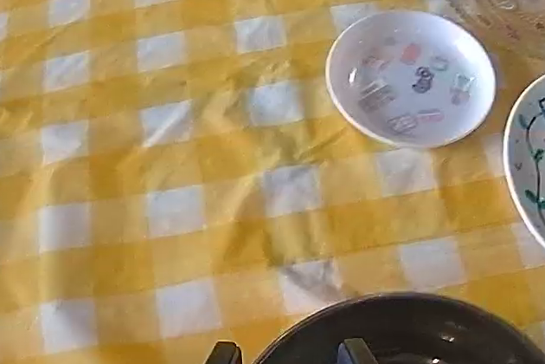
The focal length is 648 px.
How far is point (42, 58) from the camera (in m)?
0.40
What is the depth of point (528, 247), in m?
0.33
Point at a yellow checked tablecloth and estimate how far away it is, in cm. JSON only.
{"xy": [117, 145], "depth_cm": 36.4}
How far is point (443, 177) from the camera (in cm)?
34.8
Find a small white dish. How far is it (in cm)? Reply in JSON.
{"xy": [411, 80], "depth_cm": 37.3}
